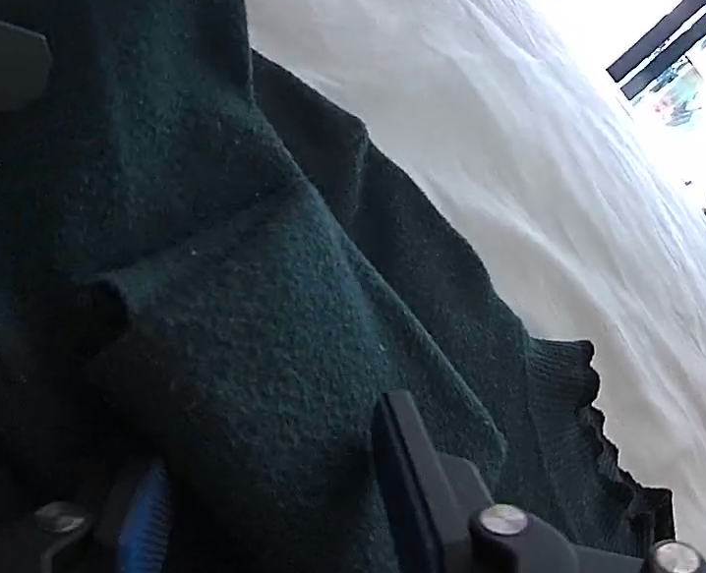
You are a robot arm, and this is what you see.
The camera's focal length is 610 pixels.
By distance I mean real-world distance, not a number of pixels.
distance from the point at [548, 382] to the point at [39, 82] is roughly 22.6 centimetres
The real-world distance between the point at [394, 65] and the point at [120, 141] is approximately 24.9 centimetres.
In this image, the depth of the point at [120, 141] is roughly 13.4 centimetres.
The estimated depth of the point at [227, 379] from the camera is 10.5 centimetres.
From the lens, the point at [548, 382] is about 25.4 centimetres away.
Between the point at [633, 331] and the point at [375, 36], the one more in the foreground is the point at [375, 36].
